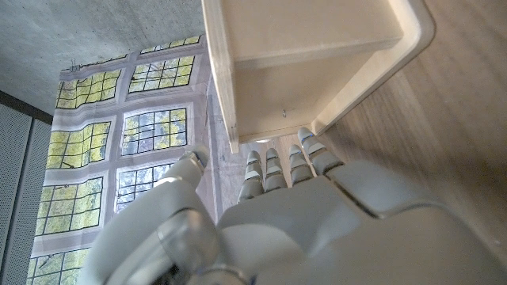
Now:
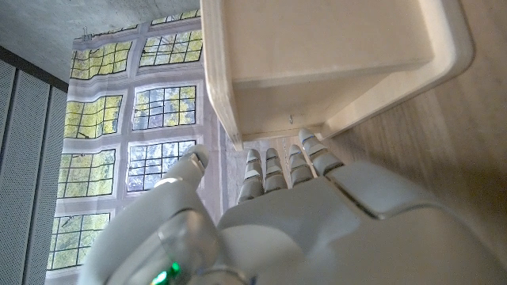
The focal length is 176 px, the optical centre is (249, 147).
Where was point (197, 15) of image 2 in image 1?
[185, 43]
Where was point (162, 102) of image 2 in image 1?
[152, 126]
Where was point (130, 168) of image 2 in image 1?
[118, 195]
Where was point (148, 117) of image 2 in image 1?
[138, 141]
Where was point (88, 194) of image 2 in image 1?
[71, 228]
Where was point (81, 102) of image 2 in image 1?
[66, 131]
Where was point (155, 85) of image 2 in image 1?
[145, 110]
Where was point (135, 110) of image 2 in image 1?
[123, 135]
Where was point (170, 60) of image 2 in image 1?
[160, 85]
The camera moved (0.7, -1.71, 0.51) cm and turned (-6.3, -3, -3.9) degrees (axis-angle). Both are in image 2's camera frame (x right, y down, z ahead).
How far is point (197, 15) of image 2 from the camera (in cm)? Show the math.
Match in image 1: (185, 43)
Lens distortion: small, but non-square pixels can throw off triangulation
Depth ≈ 89.1 cm
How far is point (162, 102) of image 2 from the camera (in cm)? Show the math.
Match in image 1: (152, 126)
Lens distortion: small
Corrected for the turn = (152, 126) rotated by (6.3, 3, 3.9) degrees = (164, 101)
Shift in x = 164 - 162 = 2 px, too small to triangulate
Depth ≈ 76.0 cm
